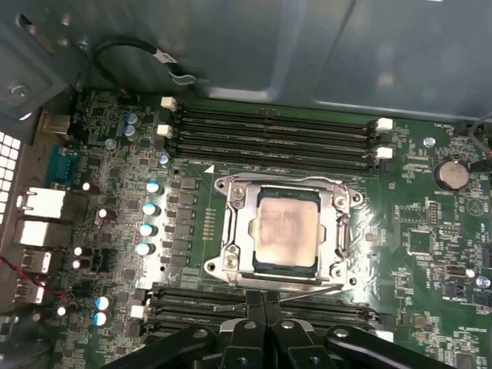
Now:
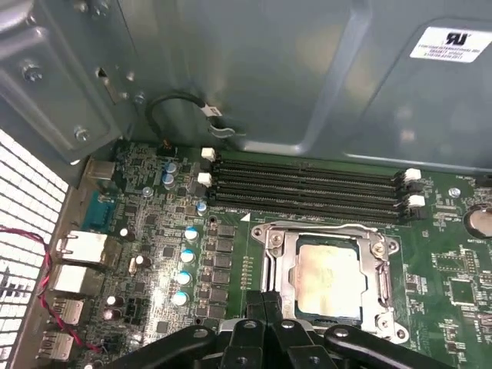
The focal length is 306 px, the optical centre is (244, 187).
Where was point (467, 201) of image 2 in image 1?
[441, 151]
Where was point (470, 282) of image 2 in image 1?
[429, 233]
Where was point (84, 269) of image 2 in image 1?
[46, 224]
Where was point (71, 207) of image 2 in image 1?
[26, 164]
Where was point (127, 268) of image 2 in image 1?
[94, 220]
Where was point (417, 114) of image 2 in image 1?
[387, 60]
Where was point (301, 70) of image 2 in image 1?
[252, 11]
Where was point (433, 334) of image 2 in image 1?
[384, 281]
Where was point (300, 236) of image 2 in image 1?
[262, 188]
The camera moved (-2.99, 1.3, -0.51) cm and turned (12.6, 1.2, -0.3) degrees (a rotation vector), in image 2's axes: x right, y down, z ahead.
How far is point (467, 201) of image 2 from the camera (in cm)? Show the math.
Match in image 1: (441, 151)
Lens distortion: small
With the camera's turn undone = (441, 151) rotated by (-12.6, -1.2, 0.3) degrees = (432, 220)
Disparity in x = 432 − 467 = -35 px
Pixels from centre = 432 − 244 = 188 px
Depth = (focal length × move right − pixels from centre × move ahead) ÷ disparity = (306 × (-2.99) − 188 × (-0.51)) ÷ (-35) = (-914.94 − (-95.88)) ÷ (-35) = -819.06 ÷ (-35) = 23.4 cm
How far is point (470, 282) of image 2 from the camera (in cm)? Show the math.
Match in image 1: (429, 233)
Lens distortion: small
With the camera's turn undone = (429, 233) rotated by (-12.6, -1.2, 0.3) degrees = (431, 305)
Disparity in x = 431 − 470 = -39 px
Pixels from centre = 431 − 244 = 187 px
Depth = (focal length × move right − pixels from centre × move ahead) ÷ disparity = (306 × (-2.99) − 187 × (-0.51)) ÷ (-39) = (-914.94 − (-95.37)) ÷ (-39) = -819.57 ÷ (-39) = 21.0 cm
